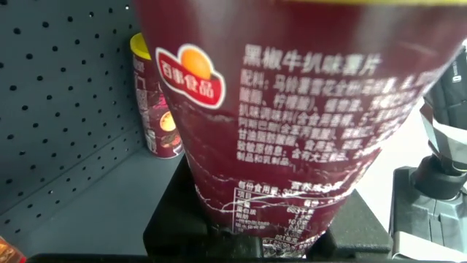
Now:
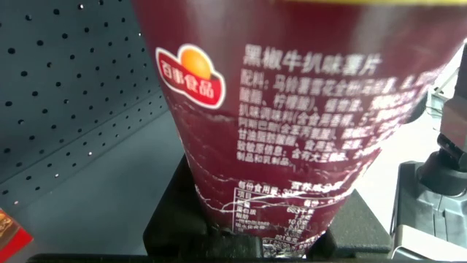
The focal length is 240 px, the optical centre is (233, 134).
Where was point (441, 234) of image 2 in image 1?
[437, 238]
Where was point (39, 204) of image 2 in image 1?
[40, 231]
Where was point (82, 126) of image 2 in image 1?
[82, 151]
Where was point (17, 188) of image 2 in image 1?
[18, 217]
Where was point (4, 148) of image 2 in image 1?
[6, 179]
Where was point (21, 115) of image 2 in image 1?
[23, 147]
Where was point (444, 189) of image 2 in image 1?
[437, 193]
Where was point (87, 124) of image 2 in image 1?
[87, 150]
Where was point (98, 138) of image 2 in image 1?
[97, 162]
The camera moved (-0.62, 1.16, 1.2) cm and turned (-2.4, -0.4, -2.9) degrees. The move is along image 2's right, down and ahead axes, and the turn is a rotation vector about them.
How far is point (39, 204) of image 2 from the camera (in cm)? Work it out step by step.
In image 1: (40, 231)
Lens distortion: small
Corrected for the turn = (40, 231) rotated by (2.4, 0.4, 2.9) degrees = (41, 209)
Shift in y = 209 - 204 = 5 px, too small to triangulate
Depth by eye ≈ 31.0 cm
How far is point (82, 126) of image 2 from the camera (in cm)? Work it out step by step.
In image 1: (82, 151)
Lens distortion: small
Corrected for the turn = (82, 151) rotated by (2.4, 0.4, 2.9) degrees = (84, 133)
Shift in y = 133 - 126 = 7 px, too small to triangulate
Depth by eye ≈ 32.5 cm
